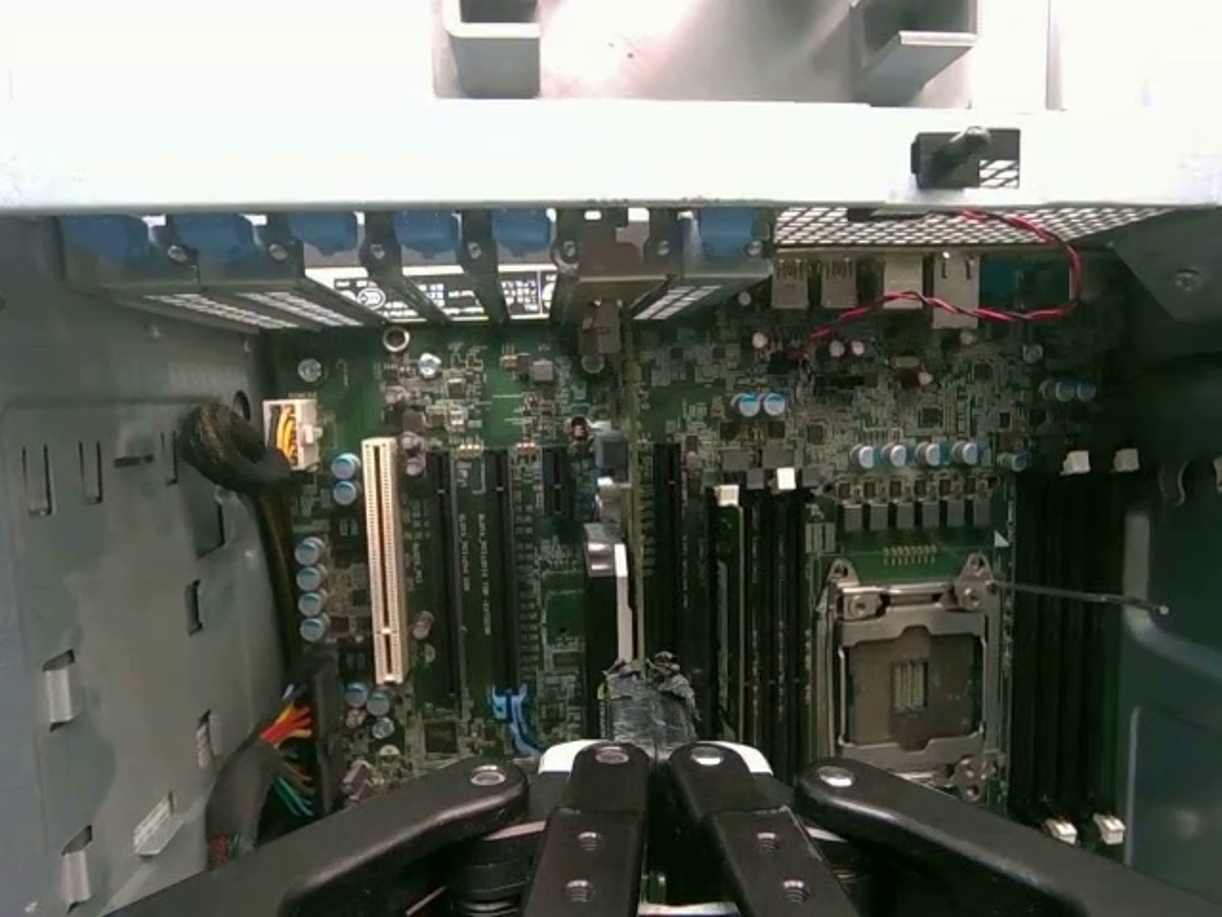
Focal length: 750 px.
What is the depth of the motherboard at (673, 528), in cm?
28.6
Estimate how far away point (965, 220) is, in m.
0.21
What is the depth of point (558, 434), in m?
0.28
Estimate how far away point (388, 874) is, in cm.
8.5
